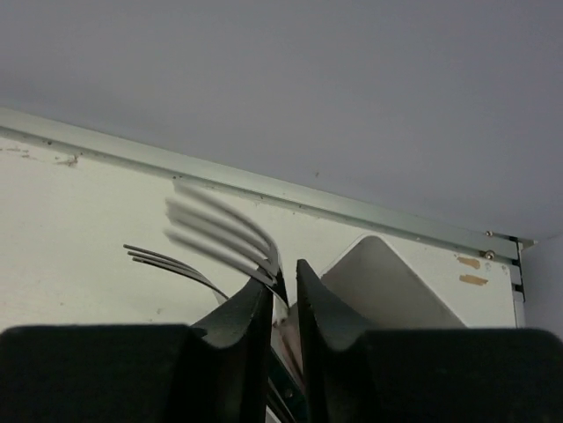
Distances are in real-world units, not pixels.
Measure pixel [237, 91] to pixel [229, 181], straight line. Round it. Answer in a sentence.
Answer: Measured point to point, pixel [237, 91] and pixel [229, 181] are 10 cm apart.
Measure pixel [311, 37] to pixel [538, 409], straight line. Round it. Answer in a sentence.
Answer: Measured point to point, pixel [311, 37] and pixel [538, 409] are 22 cm apart.
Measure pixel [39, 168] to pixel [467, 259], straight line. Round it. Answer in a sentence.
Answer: Measured point to point, pixel [39, 168] and pixel [467, 259] are 41 cm apart.
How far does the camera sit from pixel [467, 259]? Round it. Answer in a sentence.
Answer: Pixel [467, 259] sits 35 cm from the camera.
